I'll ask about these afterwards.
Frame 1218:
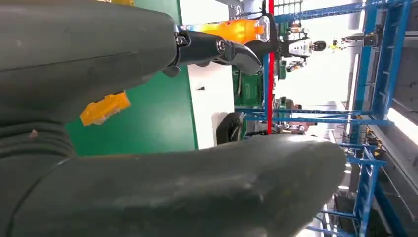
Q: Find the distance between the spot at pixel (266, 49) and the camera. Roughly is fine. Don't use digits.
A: sixty-six inches
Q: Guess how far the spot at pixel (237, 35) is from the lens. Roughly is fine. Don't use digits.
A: twenty-two inches
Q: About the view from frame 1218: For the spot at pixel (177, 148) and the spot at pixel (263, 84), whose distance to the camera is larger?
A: the spot at pixel (263, 84)
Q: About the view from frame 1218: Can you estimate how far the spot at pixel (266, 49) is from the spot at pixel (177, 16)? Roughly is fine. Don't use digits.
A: forty-five inches
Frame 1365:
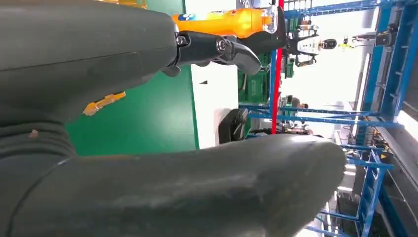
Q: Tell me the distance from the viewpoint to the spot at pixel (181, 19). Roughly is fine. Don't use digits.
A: twenty-two inches
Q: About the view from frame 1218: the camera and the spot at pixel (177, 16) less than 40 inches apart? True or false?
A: true
